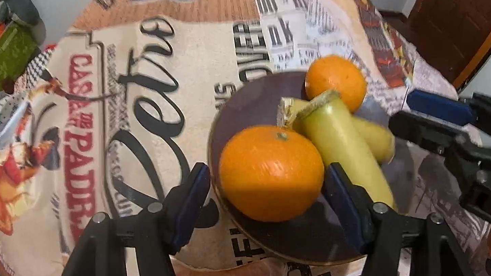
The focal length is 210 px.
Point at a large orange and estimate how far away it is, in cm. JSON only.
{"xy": [271, 169], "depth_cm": 10.6}
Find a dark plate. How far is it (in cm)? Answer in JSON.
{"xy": [310, 238], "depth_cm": 12.8}
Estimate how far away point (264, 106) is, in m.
0.19
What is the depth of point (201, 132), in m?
0.18
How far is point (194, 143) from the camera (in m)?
0.18
